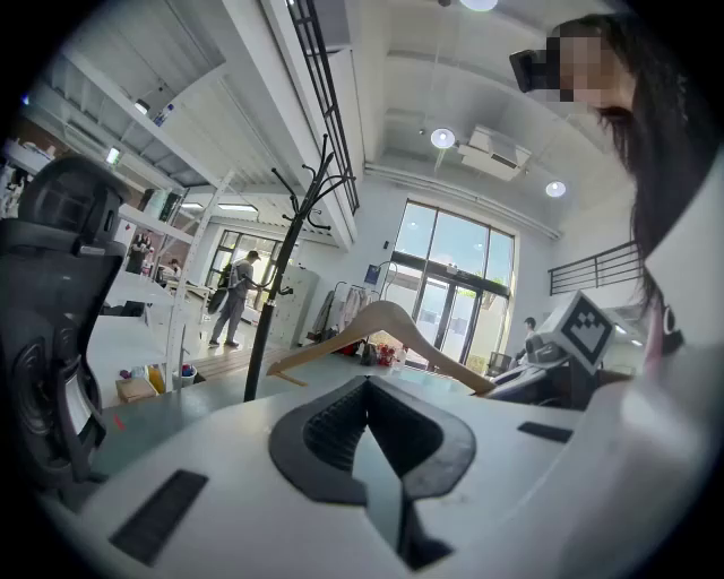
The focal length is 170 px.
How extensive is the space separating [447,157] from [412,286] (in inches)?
146.20

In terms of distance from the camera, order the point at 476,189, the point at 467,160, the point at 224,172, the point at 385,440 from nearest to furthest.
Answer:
1. the point at 385,440
2. the point at 224,172
3. the point at 467,160
4. the point at 476,189

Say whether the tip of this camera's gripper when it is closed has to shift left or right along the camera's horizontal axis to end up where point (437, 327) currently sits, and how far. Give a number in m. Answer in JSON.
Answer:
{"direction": "right", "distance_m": 1.835}

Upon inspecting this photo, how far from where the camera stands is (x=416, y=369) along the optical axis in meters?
3.831

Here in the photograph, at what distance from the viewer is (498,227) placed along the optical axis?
4330 mm

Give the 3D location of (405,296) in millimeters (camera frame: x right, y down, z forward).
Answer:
(1016, 146, 4137)

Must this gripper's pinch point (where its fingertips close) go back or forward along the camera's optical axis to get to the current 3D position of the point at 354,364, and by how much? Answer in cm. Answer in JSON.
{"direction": "forward", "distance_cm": 300.5}

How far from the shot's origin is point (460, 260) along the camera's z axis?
4266mm

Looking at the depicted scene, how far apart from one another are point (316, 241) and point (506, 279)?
17.885ft

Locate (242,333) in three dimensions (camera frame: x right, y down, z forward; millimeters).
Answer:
(-2716, 942, 3291)

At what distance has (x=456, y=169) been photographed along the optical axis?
3906mm

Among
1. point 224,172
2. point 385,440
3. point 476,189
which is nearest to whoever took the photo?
point 385,440

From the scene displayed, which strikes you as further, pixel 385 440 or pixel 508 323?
pixel 508 323

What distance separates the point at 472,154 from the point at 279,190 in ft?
14.283

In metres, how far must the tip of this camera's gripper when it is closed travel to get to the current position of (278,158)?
2.808

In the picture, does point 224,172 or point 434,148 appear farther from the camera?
point 434,148

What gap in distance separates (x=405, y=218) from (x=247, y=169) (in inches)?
151.39

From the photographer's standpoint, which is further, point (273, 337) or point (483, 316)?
point (483, 316)

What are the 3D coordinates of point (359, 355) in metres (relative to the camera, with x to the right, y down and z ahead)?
(-0.113, 1.417, 3.592)

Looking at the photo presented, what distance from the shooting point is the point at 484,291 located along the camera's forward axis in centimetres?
416.1

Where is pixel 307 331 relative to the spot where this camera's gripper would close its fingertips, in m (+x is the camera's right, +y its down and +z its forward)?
(-1.353, 0.912, 3.735)

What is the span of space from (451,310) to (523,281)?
95.13 inches

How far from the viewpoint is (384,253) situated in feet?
13.337

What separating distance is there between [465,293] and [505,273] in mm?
1565

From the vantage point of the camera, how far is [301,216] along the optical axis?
2.160 ft

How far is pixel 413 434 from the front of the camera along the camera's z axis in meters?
0.065

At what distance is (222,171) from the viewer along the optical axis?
2142 mm
